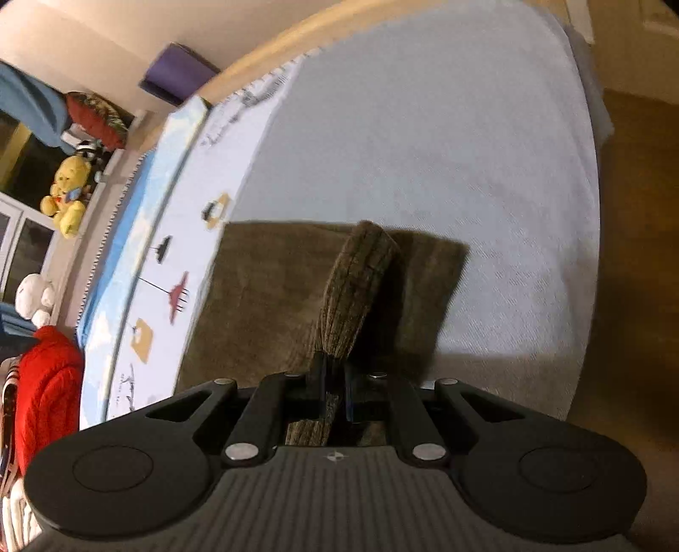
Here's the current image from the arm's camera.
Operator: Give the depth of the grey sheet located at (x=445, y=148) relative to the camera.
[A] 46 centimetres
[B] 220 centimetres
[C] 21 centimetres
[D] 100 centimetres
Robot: C
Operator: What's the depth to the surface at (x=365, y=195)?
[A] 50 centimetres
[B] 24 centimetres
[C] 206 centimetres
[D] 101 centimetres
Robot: B
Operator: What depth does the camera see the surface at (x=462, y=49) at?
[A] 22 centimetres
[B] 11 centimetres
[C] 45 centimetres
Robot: A
